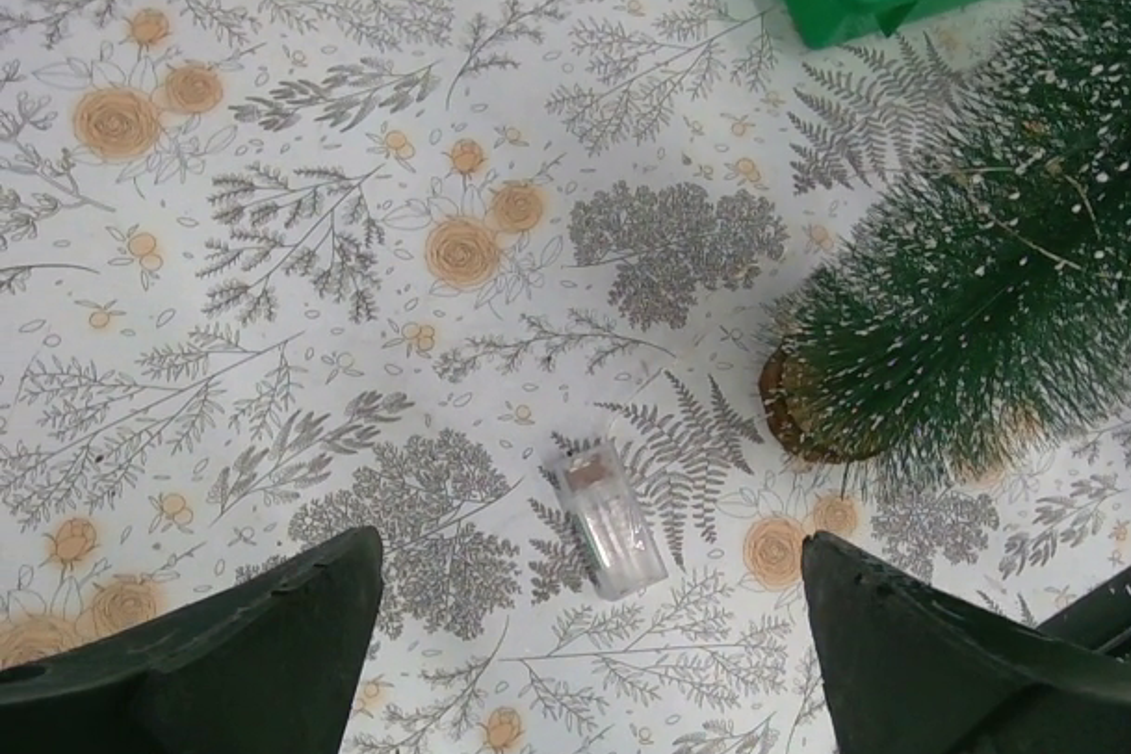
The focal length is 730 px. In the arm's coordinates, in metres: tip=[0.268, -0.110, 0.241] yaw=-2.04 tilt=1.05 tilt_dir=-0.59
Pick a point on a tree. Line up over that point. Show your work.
Tree: pixel (1000, 303)
Where the gripper would land: (502, 563)
Offset right in the image ≈ 0.133 m
Offset up in the image ≈ 0.076 m
Image right, in the arm's axes = (cos(yaw), sin(yaw)) = (cos(-2.04), sin(-2.04)) = (-0.452, -0.892)
Image up, in the arm's axes = (-sin(yaw), cos(yaw)) = (0.892, -0.452)
Move = offset right · image right + offset up · image up = 0.133 · (-0.452, -0.892) + 0.076 · (0.892, -0.452) = (0.008, -0.153) m
New position = tip + move = (0.268, -0.110) + (0.008, -0.153) = (0.276, -0.263) m
Distance to move = √(0.008² + (-0.153)²) = 0.153 m
Lined up to begin with (within 0.02 m)? 0.153 ≥ 0.02, so no
